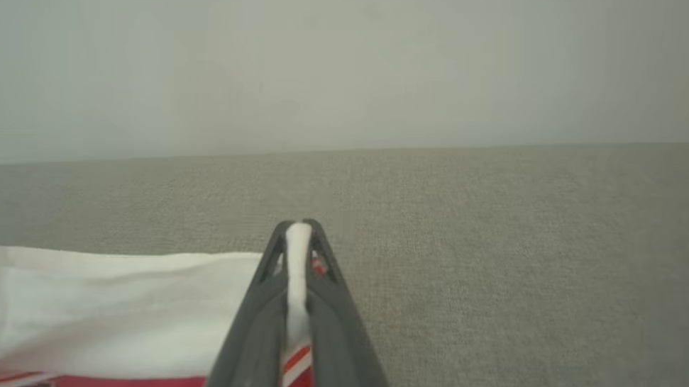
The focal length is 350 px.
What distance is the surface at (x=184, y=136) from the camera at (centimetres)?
53.1 centimetres
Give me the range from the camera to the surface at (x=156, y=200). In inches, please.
11.1 inches
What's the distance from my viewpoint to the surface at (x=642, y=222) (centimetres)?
23.1 centimetres
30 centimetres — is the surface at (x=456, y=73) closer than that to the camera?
No
